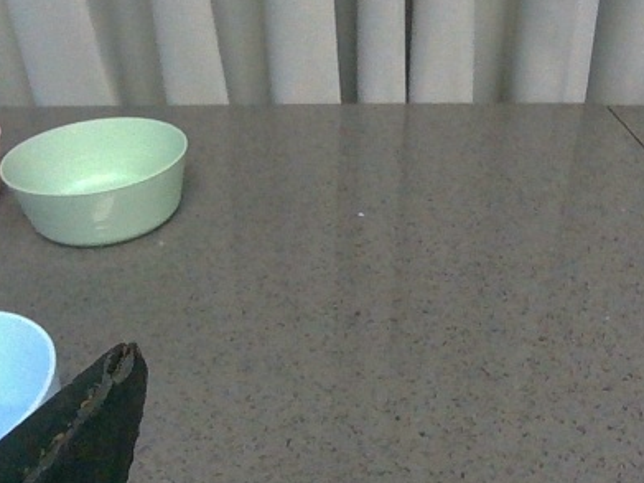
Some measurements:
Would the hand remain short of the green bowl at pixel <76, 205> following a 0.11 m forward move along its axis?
Yep
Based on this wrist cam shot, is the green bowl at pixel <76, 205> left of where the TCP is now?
Yep
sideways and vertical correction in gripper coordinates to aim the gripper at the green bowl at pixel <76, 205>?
Left by 0.162 m, down by 0.119 m
